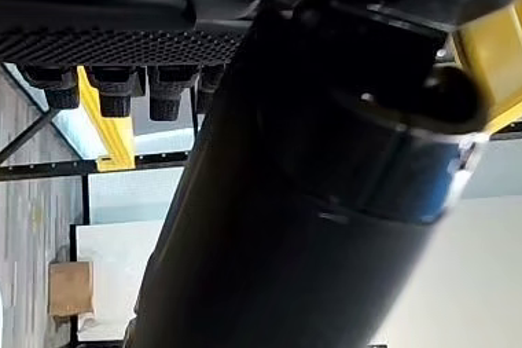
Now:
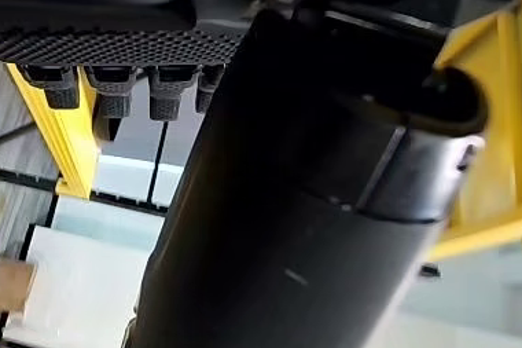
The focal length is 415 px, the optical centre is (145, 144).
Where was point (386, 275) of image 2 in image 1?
on the gripper
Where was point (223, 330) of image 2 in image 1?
on the gripper
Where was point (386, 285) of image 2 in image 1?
on the gripper
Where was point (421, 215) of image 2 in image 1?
on the gripper
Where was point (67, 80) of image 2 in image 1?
on the gripper
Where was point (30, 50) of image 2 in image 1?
on the gripper
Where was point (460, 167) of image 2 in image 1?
on the gripper
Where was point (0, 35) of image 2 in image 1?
on the gripper
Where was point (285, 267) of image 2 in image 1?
on the gripper
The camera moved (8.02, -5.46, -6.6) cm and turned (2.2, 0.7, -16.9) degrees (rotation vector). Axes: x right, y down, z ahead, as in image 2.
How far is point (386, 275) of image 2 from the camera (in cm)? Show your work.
Same point in image 1: it moves with the camera, so can't triangulate
Depth ≈ 5.6 cm
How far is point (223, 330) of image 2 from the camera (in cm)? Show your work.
Same point in image 1: it moves with the camera, so can't triangulate
Depth ≈ 6.2 cm
